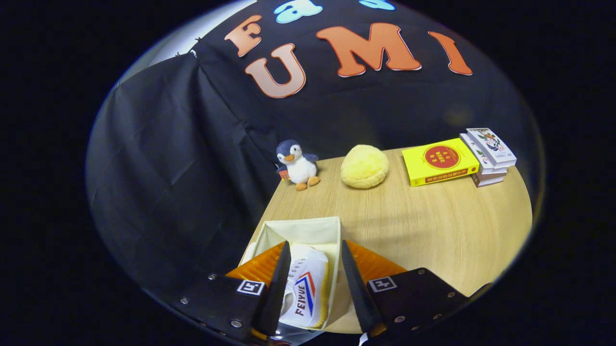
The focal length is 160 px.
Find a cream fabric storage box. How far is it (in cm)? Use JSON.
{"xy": [302, 229], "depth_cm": 33.9}
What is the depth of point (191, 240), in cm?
58.8
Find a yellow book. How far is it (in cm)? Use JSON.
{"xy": [439, 161], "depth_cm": 40.9}
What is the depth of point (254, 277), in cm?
8.2
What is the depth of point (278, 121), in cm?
81.9
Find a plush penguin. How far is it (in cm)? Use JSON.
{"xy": [297, 165], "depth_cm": 61.5}
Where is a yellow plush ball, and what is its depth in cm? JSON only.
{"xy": [364, 166], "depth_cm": 47.2}
